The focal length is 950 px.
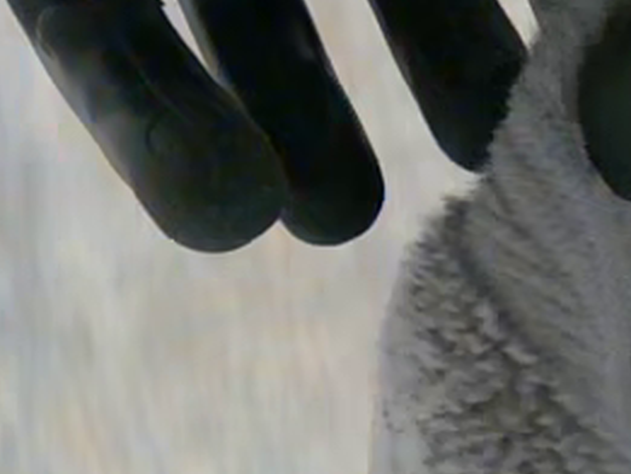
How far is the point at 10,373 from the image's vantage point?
600 mm

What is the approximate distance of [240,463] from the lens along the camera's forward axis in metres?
0.583

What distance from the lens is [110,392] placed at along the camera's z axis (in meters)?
0.593

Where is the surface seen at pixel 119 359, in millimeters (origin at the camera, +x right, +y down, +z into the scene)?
(-114, 73, 594)

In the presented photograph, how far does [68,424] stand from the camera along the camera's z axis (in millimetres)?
595

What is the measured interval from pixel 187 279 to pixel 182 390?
0.067 metres

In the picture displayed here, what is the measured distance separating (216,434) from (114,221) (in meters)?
0.141

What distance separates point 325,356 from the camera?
581 mm

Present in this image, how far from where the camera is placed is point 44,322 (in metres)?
0.600

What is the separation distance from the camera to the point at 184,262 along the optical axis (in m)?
0.593

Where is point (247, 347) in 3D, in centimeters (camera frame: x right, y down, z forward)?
(-3.9, 6.6, 58.6)

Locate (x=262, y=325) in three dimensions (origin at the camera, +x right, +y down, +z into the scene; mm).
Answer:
(-30, 53, 586)

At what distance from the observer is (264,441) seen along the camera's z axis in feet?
1.911

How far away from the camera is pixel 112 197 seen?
0.599 metres
